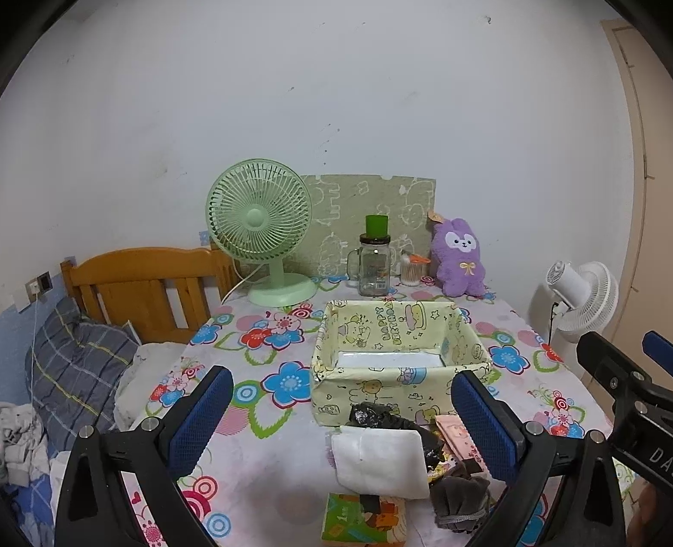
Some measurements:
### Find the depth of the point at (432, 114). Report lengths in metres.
0.599 metres.

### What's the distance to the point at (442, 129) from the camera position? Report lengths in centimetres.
61.4 centimetres.

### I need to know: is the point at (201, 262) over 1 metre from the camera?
No.

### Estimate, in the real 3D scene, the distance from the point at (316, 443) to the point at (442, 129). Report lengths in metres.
0.762 metres.

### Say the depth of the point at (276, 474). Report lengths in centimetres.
21.6 centimetres.

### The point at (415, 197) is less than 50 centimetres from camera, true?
No.

